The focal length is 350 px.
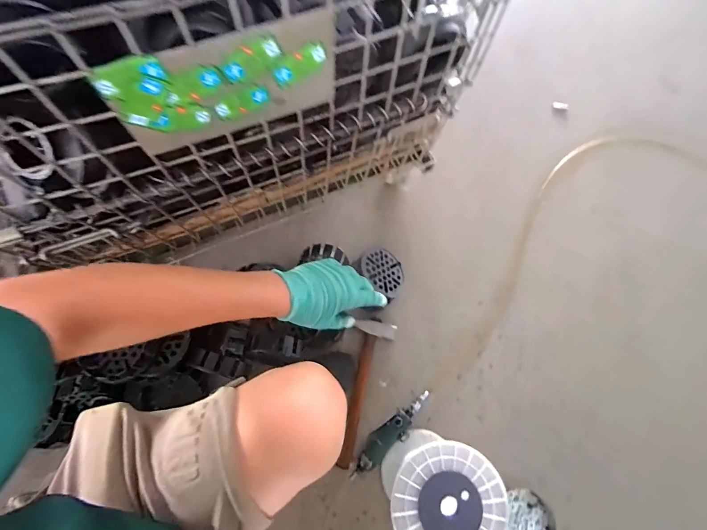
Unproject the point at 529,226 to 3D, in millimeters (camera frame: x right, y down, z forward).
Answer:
(486, -108, 961)

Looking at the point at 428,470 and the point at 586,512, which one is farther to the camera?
the point at 586,512

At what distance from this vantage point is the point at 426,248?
91.9 cm

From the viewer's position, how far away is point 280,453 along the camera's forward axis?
334 millimetres

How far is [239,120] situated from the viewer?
0.447 m

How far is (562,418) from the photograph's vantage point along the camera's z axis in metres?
0.799

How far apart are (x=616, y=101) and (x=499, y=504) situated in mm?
1147

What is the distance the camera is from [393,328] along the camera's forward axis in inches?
32.82

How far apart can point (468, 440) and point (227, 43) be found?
0.841 metres

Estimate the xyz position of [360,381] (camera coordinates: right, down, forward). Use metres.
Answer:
(0.016, 0.266, 0.800)

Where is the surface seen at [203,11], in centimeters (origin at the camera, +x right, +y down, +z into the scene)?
(-18.8, -31.9, 43.8)

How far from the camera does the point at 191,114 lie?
408 millimetres

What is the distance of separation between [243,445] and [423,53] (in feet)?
1.745

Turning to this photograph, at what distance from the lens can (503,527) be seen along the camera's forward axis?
1.830 feet

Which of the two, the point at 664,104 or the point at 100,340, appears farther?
the point at 664,104

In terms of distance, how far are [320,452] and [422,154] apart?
0.676m

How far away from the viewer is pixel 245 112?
44.1 centimetres

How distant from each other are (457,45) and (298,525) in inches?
36.04

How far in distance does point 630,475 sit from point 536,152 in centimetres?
82.2

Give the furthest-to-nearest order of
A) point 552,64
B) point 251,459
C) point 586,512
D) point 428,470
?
point 552,64 → point 586,512 → point 428,470 → point 251,459

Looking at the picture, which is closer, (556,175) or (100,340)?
(100,340)

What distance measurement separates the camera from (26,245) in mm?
523

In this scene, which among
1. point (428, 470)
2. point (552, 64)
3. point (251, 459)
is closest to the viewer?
point (251, 459)
